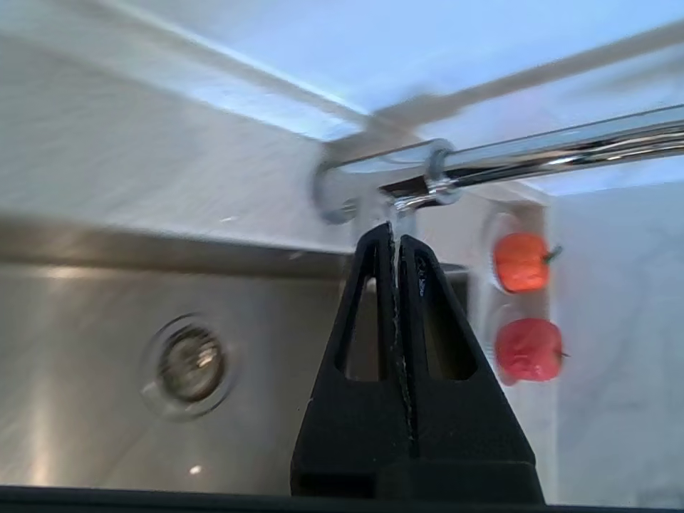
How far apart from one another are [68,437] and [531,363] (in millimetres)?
507

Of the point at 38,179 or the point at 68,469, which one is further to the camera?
the point at 68,469

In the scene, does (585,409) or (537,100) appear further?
(585,409)

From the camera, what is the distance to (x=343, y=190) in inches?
15.78

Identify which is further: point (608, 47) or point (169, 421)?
point (169, 421)

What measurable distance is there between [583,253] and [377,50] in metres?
0.467

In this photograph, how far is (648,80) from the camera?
12.46 inches

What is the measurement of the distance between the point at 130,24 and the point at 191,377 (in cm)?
36.1

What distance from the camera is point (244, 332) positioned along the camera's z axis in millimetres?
551

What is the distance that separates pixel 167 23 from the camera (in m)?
0.254

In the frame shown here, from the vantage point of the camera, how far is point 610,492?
1.858 feet

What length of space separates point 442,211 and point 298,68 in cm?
28.5

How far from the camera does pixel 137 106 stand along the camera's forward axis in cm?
29.2

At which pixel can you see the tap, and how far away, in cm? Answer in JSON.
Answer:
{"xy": [573, 145], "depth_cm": 27.8}

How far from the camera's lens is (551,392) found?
62.5cm

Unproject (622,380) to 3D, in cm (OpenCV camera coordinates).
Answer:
(35.2, 15.5, 57.2)

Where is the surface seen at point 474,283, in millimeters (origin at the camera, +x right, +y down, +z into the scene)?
(170, 35, 591)

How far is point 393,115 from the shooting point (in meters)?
0.377
